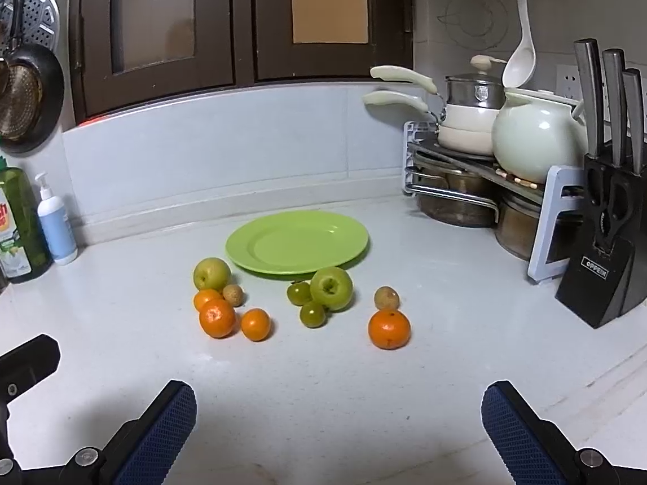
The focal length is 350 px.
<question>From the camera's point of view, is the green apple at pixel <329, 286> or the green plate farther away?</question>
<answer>green plate</answer>
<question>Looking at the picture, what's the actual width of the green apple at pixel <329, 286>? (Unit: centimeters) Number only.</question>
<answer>4.9</answer>
